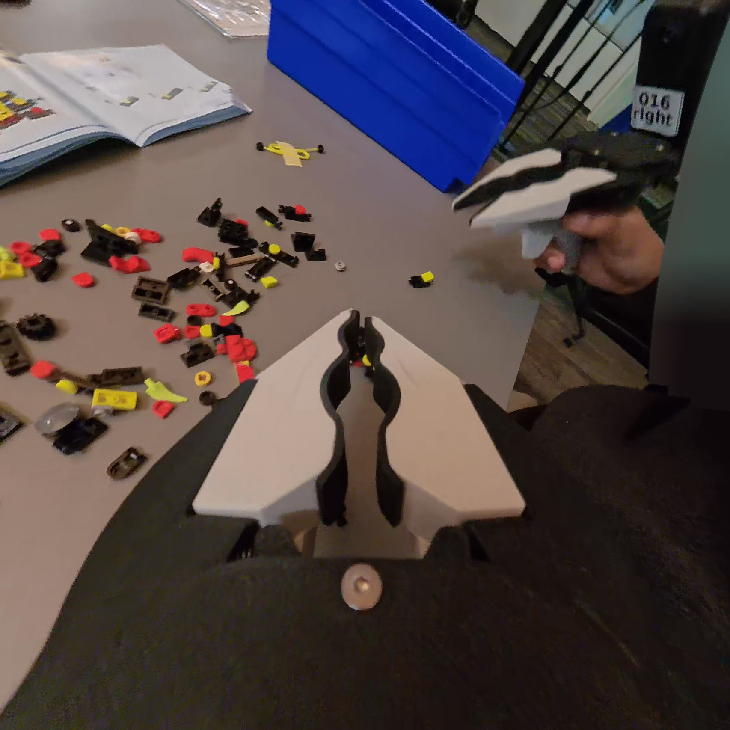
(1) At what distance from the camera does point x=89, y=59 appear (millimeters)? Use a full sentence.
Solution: Point x=89, y=59 lies at roughly 268mm from the camera.
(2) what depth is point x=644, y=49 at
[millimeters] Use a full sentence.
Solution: Measured from the camera, point x=644, y=49 is 222mm away.
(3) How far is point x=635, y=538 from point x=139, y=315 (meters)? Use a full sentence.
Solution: In the real scene, point x=635, y=538 and point x=139, y=315 are separated by 0.284m, point to point.
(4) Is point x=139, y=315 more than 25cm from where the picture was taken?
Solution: nope
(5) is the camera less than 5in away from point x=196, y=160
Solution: nope
